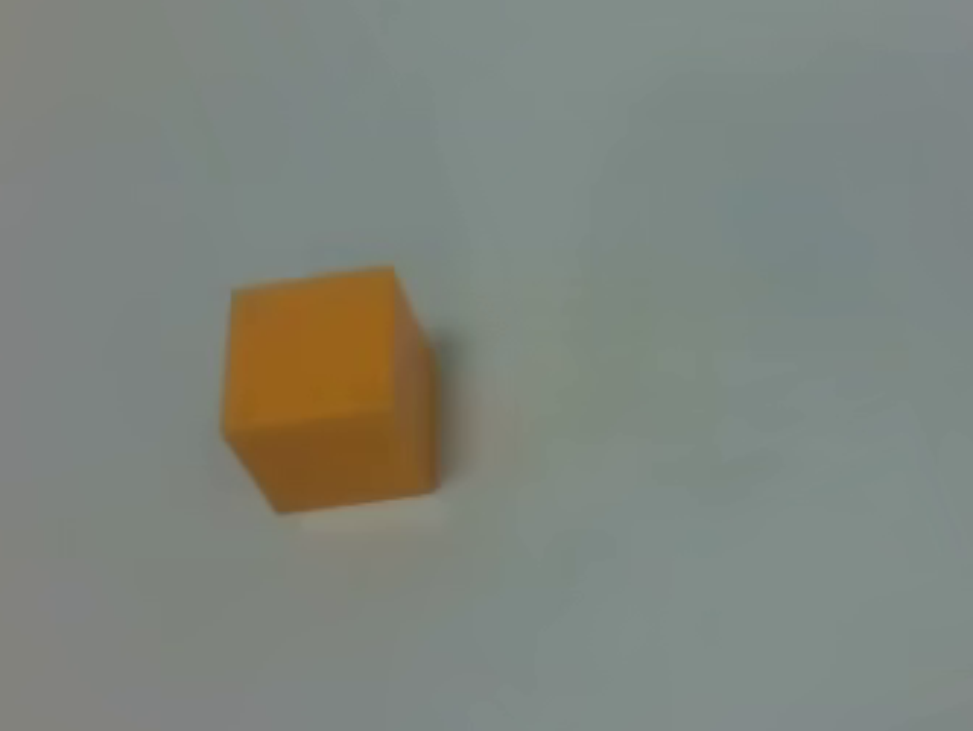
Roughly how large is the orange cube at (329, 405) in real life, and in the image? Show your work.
True size ≈ 4.7 cm
Edges: (314, 279), (342, 503)
Apparent size = √((342 − 314)² + (503 − 279)²) = 226 px
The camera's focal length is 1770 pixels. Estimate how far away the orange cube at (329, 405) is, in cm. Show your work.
Distance = focal length × true size / apparent size = 1770 × 4.7 / 226 = 36.8 cm
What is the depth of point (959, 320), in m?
0.37
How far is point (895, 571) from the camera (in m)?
0.34
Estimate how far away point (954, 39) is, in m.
0.42
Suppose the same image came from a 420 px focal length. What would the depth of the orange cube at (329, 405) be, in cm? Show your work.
Distance = focal length × true size / apparent size = 420 × 4.7 / 226 = 8.7 cm
